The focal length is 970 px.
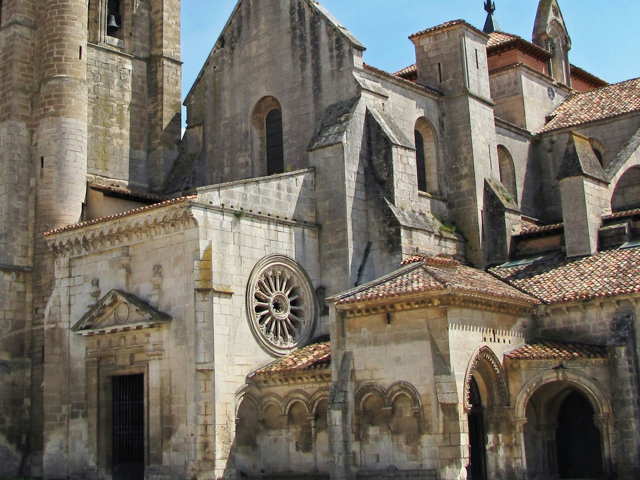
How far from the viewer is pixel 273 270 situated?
974 inches

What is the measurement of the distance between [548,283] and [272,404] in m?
7.42

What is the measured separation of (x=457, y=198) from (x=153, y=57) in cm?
1205

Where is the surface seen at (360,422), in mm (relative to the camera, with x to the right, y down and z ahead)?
(846, 3937, 21606)

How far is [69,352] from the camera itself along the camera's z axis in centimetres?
2602

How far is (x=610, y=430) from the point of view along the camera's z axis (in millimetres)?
21684

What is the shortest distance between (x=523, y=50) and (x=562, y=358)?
1773 centimetres

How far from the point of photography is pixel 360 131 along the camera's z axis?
26362mm

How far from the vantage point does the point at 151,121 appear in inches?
1304

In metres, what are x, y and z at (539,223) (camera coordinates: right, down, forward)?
(7.11, -0.59, 32.38)

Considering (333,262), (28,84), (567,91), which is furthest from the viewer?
(567,91)

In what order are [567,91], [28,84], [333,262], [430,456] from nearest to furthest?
[430,456] → [333,262] → [28,84] → [567,91]

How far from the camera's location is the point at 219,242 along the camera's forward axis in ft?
76.8

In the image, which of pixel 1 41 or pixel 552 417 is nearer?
pixel 552 417

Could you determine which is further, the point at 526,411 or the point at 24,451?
the point at 24,451

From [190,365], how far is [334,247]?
519 cm

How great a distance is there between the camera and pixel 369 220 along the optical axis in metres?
26.0

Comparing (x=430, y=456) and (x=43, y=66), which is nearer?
(x=430, y=456)

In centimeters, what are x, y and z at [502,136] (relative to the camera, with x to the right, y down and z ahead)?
(595, -344, 3230)

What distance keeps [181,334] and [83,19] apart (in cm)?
1278

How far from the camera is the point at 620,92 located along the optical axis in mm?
34570

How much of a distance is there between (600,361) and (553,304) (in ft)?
6.56

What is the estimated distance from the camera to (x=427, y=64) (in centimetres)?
3027
